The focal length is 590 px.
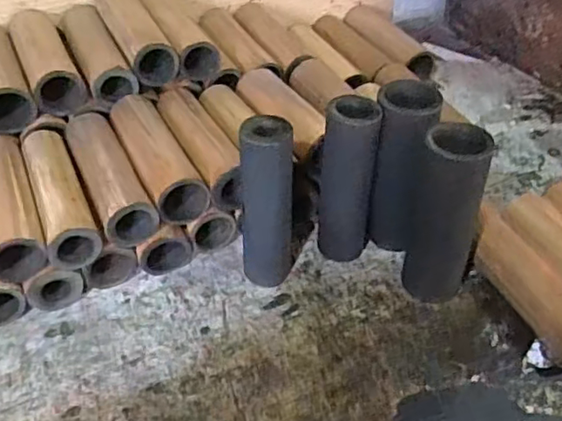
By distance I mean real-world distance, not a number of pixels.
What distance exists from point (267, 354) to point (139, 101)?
0.318m

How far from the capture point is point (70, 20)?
749 mm

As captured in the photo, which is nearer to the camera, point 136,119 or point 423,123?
point 423,123

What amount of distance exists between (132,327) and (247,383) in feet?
0.417

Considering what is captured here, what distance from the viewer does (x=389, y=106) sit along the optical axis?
54.4 cm

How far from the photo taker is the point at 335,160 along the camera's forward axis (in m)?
0.557

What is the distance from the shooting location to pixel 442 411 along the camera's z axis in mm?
499

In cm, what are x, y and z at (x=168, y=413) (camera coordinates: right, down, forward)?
(-9.4, 16.9, 49.5)

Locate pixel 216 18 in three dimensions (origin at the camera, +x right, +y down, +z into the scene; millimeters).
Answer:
(-91, -272, 834)

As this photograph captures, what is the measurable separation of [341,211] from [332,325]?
0.366 ft

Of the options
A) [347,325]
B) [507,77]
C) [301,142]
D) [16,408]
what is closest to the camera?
[16,408]

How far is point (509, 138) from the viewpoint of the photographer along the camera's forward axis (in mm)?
781

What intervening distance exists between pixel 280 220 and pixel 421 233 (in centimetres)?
13.9

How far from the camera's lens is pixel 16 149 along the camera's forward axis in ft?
2.069

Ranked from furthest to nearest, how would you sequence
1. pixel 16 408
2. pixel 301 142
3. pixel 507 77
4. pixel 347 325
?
1. pixel 507 77
2. pixel 301 142
3. pixel 347 325
4. pixel 16 408

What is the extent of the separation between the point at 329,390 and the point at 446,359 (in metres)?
0.111

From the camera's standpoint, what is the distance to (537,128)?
79.5 centimetres

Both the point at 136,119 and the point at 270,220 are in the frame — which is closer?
the point at 270,220

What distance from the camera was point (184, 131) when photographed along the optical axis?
2.138 ft

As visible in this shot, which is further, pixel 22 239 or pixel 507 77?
pixel 507 77

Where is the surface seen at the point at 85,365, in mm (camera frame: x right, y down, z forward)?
(-176, 140, 533)

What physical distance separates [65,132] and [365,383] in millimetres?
420

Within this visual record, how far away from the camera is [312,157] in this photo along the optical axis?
2.058 ft
